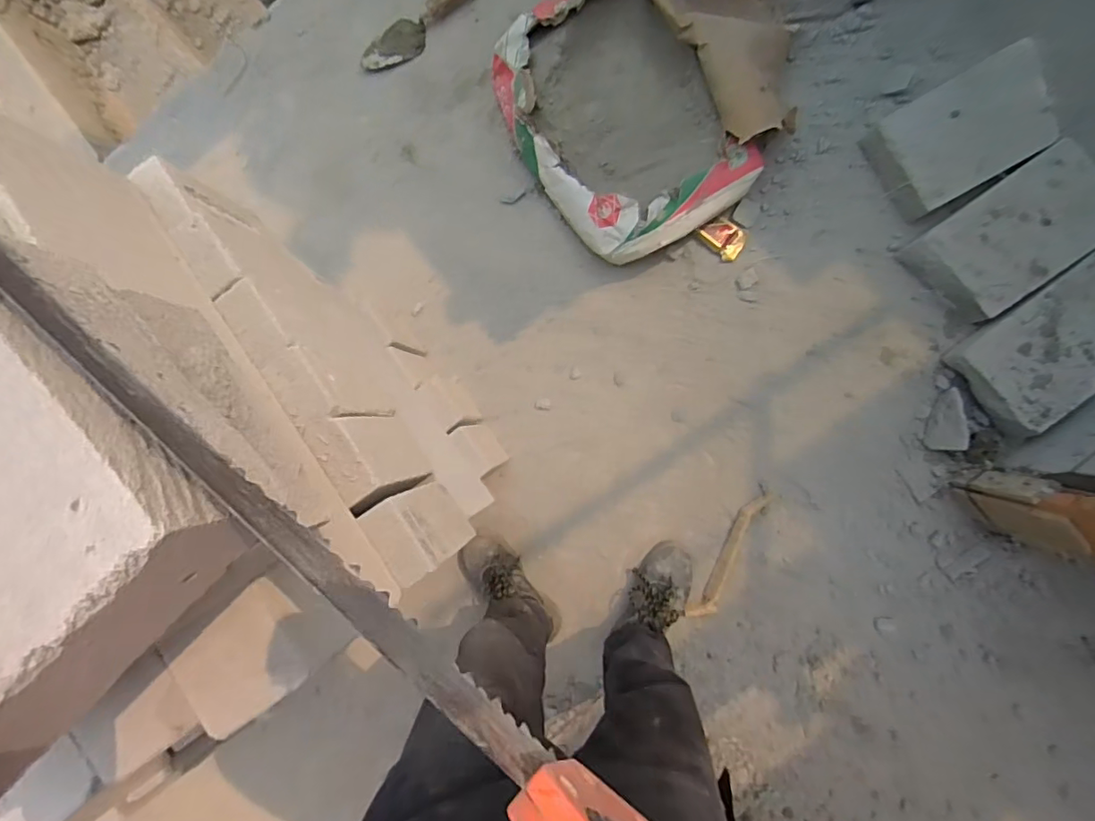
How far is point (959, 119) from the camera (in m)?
1.115
